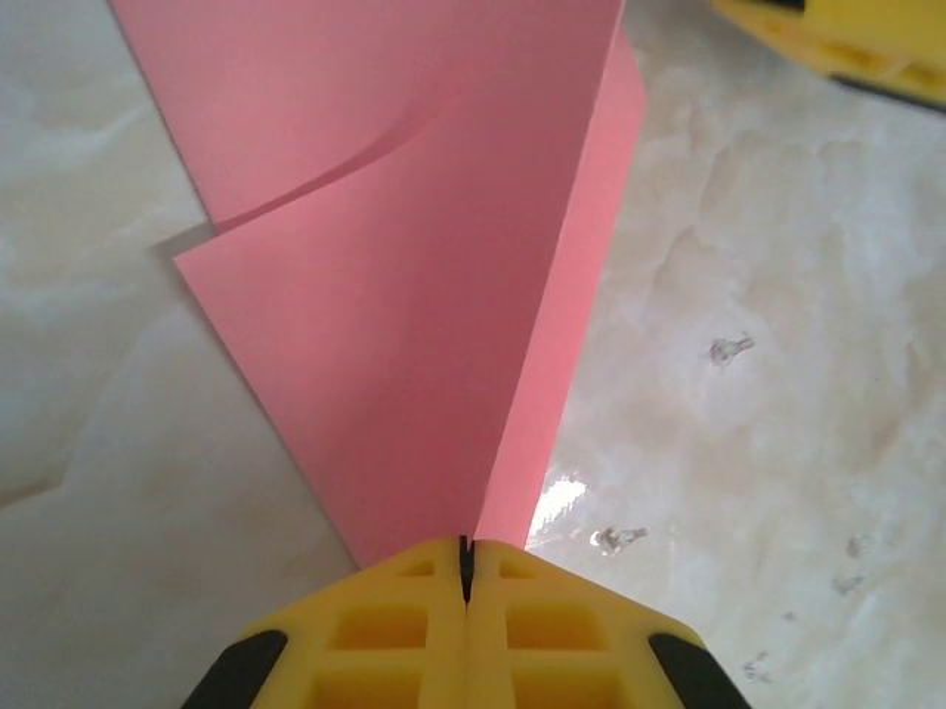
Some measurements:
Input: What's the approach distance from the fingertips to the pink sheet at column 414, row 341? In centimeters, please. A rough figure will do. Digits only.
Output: 3
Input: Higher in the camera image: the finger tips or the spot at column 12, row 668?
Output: the finger tips
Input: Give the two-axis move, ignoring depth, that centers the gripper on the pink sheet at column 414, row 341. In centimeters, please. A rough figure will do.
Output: left: 1; up: 3
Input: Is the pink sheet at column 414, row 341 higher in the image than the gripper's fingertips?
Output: yes
